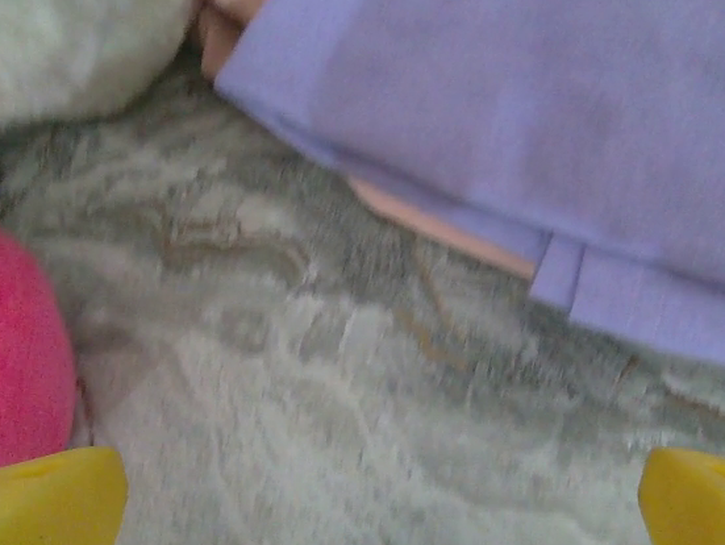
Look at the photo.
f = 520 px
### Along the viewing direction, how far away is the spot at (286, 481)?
14.4 cm.

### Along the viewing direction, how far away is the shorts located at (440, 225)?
17.1 cm.

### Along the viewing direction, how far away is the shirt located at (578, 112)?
14.4 cm.

